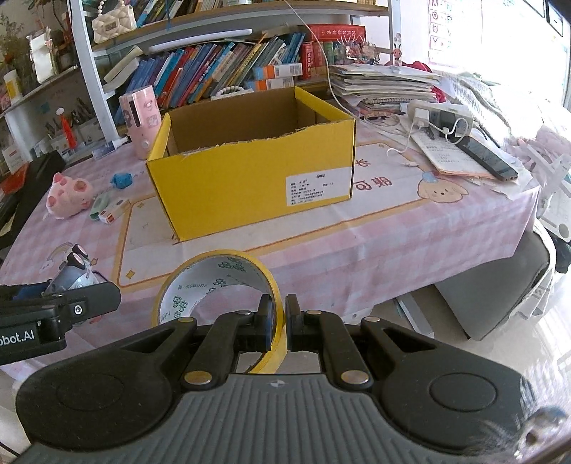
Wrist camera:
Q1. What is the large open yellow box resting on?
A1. It is resting on a table covered with a pink checked cloth.

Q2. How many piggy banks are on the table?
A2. One.

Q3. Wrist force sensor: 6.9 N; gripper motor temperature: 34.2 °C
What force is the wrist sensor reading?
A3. 6.9 N.

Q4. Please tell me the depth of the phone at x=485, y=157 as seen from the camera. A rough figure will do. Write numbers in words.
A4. forty-one centimetres

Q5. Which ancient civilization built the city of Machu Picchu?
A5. Machu Picchu was built by the Inca civilization.

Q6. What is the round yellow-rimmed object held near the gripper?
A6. A roll of tape.

